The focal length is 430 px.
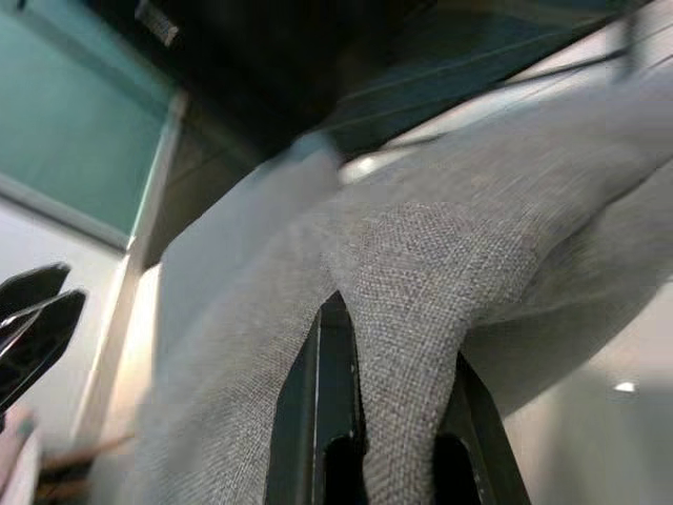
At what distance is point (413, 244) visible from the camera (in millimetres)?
86

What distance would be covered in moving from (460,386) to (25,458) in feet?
4.063

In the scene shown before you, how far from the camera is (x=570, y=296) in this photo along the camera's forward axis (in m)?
0.102

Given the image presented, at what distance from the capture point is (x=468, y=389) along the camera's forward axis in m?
0.070

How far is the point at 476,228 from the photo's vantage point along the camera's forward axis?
0.084 meters

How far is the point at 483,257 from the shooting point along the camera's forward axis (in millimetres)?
77

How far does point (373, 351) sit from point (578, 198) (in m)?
0.061

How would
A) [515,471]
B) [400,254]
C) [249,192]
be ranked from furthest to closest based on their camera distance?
[249,192] → [400,254] → [515,471]

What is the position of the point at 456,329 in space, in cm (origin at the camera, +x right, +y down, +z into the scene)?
(2.0, 1.3, 7.0)

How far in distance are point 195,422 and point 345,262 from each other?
6.3 centimetres

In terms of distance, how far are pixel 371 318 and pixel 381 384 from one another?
0.012m

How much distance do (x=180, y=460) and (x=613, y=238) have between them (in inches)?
4.75

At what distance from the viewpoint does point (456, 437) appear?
0.062m

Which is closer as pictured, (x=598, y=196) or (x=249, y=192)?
(x=598, y=196)

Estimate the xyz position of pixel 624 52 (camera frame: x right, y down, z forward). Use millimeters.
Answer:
(572, -389, 846)

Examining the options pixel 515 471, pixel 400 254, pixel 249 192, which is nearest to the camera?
pixel 515 471

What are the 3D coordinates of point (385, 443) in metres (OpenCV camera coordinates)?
(0.007, 0.029, 0.063)

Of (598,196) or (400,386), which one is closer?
(400,386)

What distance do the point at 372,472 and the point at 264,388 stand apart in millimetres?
52

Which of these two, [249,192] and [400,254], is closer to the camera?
[400,254]

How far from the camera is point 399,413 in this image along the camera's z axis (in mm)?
64

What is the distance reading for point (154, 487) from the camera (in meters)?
0.112

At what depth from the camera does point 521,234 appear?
8.0 cm
